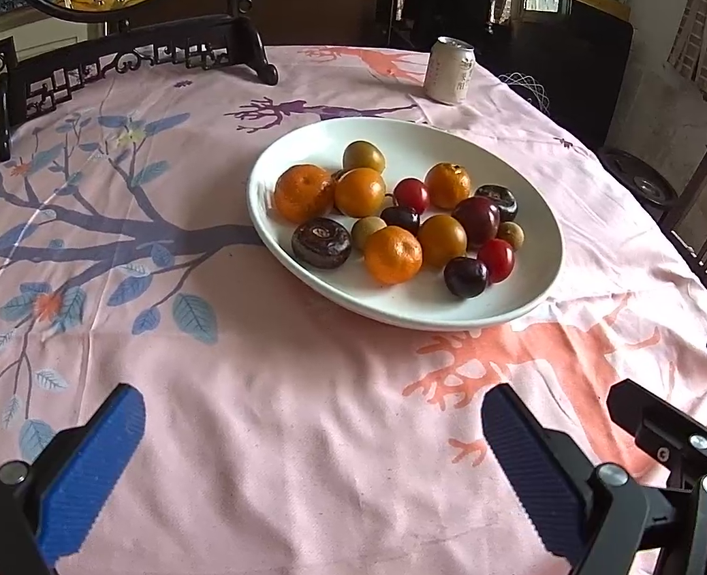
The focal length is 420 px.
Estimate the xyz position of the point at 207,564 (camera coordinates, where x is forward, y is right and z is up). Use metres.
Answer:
(0.157, -0.064, -0.132)

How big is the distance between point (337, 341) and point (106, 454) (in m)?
0.181

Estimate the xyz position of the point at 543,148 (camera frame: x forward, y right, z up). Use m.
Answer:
(0.482, 0.249, 0.174)

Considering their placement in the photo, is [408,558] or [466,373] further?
[466,373]

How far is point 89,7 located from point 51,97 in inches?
5.14

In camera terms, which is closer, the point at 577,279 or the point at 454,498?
the point at 454,498

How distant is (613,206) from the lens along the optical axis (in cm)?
41.4

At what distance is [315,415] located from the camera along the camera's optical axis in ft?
0.728

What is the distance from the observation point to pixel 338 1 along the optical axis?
3.352ft

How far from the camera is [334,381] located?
239 mm

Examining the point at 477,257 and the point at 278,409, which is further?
the point at 477,257

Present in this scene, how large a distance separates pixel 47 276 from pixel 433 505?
0.300m

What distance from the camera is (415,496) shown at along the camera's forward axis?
19.8 cm

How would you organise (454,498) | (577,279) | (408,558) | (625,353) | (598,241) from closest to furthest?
(408,558)
(454,498)
(625,353)
(577,279)
(598,241)

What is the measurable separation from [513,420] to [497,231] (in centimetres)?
24.7

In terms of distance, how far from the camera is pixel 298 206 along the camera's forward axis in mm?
295

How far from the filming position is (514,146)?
1.546 feet

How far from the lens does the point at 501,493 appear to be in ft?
0.667

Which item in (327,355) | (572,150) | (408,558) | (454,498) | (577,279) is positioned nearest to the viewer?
(408,558)

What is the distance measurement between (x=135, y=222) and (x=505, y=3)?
4.217ft

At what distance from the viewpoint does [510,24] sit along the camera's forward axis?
1.075 meters

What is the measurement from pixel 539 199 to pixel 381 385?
229 millimetres

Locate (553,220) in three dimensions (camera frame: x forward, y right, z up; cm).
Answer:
(32.7, 17.2, 5.5)
